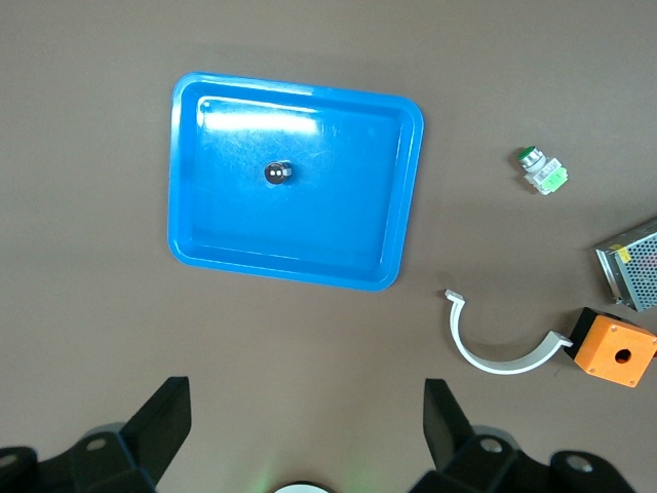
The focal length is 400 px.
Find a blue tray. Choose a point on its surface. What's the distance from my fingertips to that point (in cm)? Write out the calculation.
Where the fingertips would meet: at (306, 401), depth ~ 16.4 cm
Blue tray: at (330, 225), depth ~ 58.0 cm
Forward = object depth - fingertip depth = 58.0 - 16.4 = 41.6 cm
Right of the fingertips ~ 0.8 cm
Down from the fingertips ~ -9.9 cm
Straight-line distance = sqrt(forward**2 + right**2 + down**2) = sqrt(41.6**2 + 0.8**2 + (-9.9)**2) = 42.8 cm
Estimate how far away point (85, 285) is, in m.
0.62
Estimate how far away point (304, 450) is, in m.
0.67
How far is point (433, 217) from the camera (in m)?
0.57
